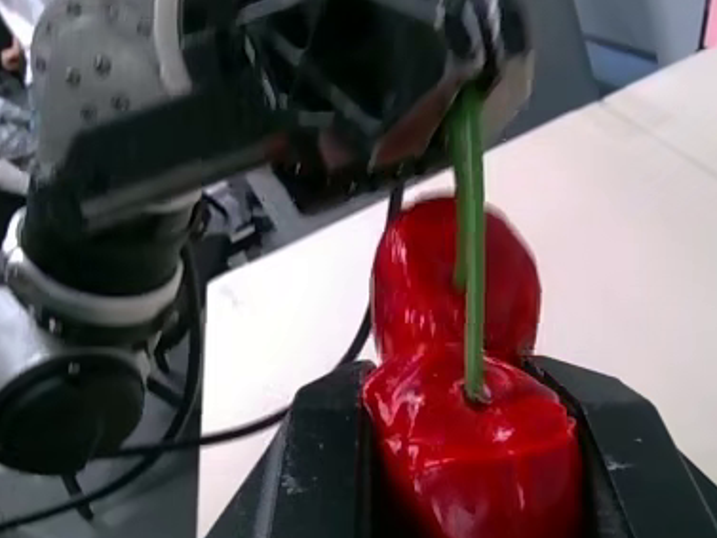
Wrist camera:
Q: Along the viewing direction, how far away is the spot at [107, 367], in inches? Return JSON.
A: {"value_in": 11.2}
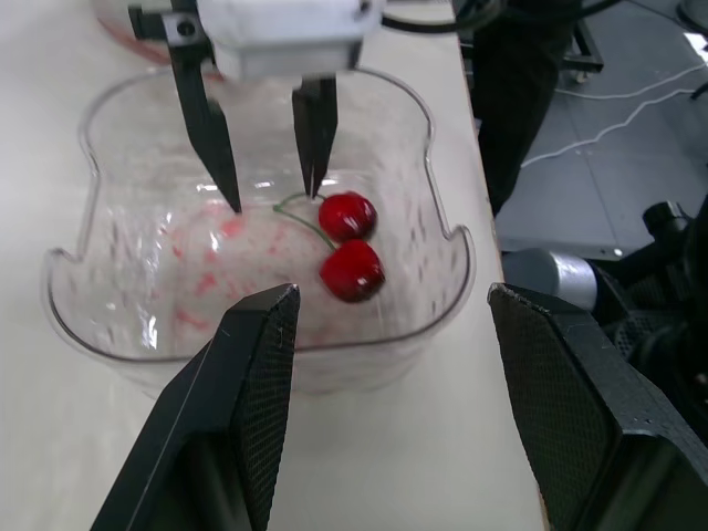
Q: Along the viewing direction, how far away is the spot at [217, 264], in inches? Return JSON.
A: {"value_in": 9.2}
